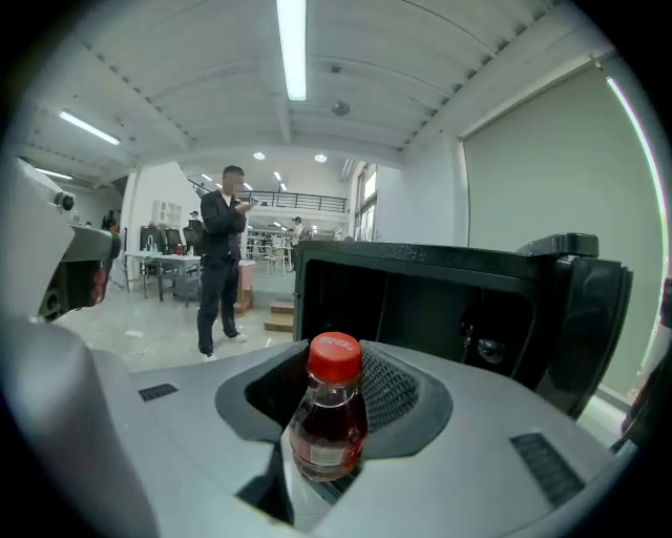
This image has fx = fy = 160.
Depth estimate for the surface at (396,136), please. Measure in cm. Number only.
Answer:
196.2
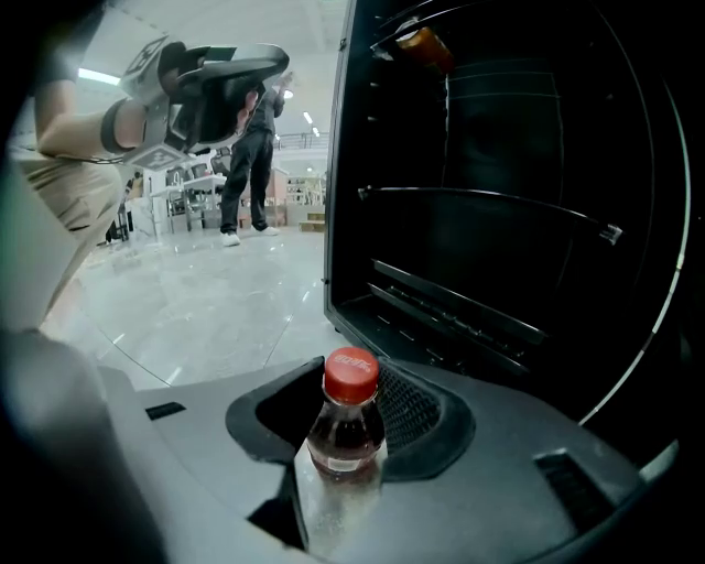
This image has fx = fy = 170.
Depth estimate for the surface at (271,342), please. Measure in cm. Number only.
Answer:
26.5
